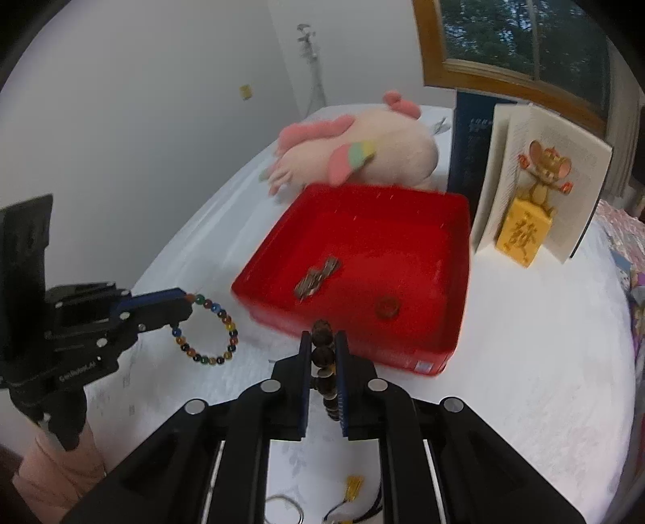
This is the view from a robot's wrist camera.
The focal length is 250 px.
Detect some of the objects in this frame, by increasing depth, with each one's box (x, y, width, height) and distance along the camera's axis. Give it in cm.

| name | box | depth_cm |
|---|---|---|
| dark blue book | [447, 91, 68, 135] | 21.2 |
| red plastic box | [232, 185, 237, 190] | 30.2 |
| metal hair clip | [294, 256, 47, 45] | 32.9 |
| pink plush toy | [263, 91, 175, 104] | 33.0 |

